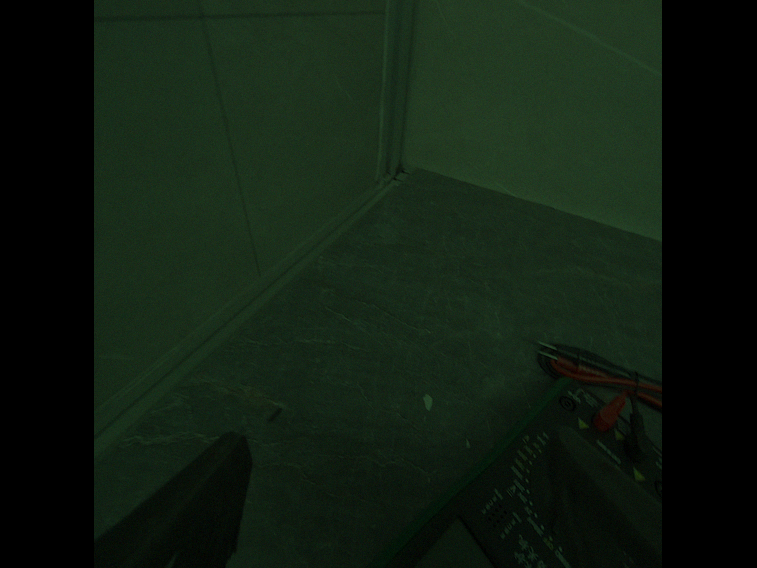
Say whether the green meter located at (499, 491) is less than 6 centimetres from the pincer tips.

nope

